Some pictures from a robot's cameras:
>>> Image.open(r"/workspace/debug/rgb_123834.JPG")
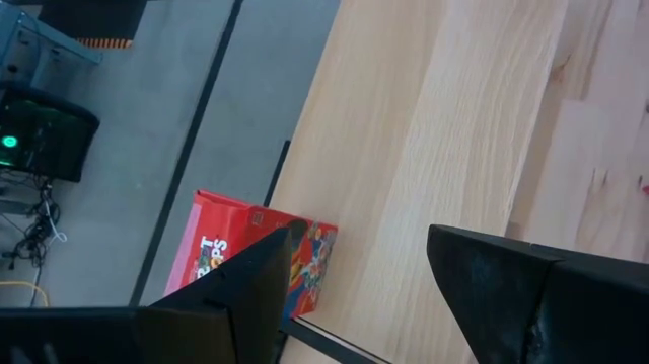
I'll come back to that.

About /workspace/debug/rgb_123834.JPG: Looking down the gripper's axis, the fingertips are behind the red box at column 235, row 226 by 0.059 m.
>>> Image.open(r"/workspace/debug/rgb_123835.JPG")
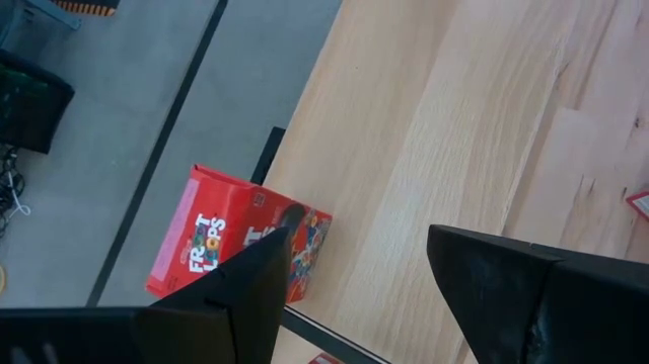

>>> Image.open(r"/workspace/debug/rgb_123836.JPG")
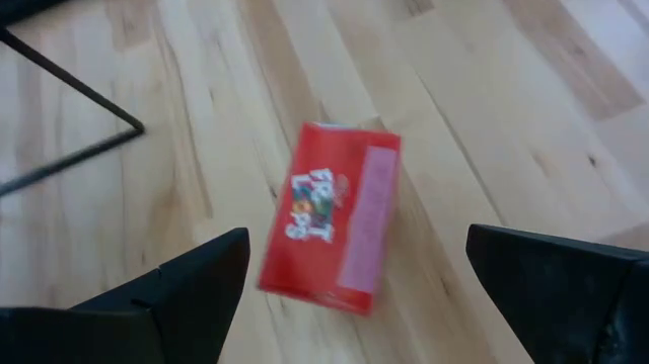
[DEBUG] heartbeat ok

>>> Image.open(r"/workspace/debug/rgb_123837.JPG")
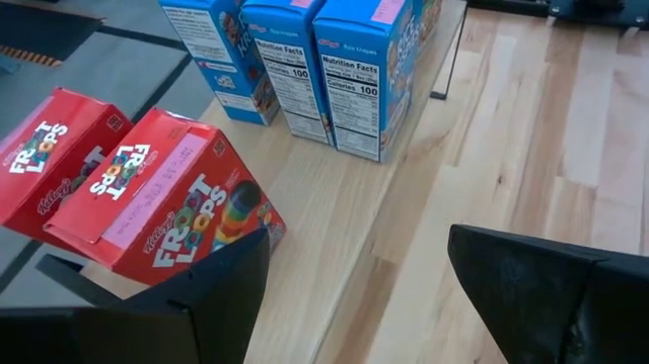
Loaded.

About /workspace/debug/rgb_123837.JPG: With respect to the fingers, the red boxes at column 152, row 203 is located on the left.
